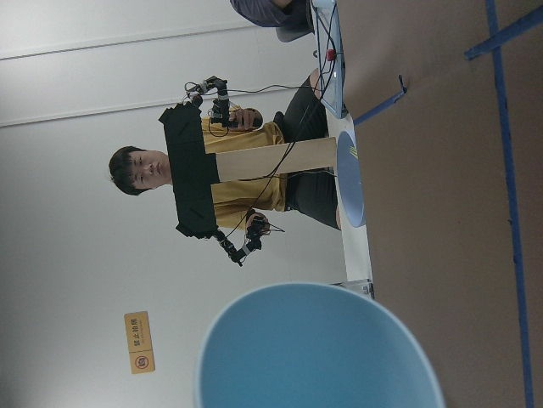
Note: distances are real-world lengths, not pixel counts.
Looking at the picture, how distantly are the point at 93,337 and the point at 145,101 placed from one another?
5.104 feet

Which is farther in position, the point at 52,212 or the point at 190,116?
the point at 52,212

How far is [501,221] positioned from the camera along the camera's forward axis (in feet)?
1.04

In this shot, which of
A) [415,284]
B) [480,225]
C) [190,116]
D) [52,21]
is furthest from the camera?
[52,21]

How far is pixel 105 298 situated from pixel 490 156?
262.2 centimetres

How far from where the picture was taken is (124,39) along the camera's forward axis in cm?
251.8

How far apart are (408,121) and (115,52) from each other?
2.52 meters

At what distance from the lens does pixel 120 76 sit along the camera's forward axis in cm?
252.6

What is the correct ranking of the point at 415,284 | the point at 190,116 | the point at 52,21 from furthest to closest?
the point at 52,21, the point at 190,116, the point at 415,284

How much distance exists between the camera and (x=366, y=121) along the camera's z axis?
2.034ft

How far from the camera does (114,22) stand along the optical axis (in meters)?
2.52

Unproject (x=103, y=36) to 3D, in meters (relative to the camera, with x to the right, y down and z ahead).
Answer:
(-1.080, -1.081, 2.517)

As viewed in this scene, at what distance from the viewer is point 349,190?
0.87 metres

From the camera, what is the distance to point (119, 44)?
2525 millimetres

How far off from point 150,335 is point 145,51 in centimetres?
182.4

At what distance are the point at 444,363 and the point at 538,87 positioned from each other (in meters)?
0.33

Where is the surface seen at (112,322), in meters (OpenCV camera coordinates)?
(-1.027, 0.748, 2.539)

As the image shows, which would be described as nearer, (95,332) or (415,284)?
(415,284)

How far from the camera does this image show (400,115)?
0.48m

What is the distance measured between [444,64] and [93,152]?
2.53m

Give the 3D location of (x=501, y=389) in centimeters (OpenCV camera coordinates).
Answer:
(20.4, 16.3, 34.8)

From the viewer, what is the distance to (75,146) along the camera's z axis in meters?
2.52

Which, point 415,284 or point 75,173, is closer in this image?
point 415,284
